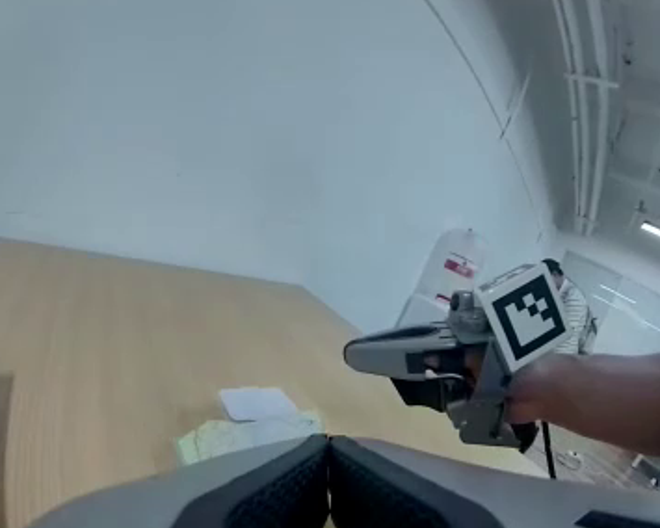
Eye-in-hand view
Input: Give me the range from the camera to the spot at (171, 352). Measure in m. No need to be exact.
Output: Roughly 0.41 metres.
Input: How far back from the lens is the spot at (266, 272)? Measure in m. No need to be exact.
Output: Roughly 1.01 metres.
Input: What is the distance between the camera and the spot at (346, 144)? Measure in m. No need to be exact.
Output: Around 1.05 metres.
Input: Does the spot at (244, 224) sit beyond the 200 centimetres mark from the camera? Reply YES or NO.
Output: NO
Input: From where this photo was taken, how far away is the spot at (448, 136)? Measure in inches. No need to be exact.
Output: Maybe 56 inches.
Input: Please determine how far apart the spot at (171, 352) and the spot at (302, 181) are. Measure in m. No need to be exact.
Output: 0.74 metres or so.
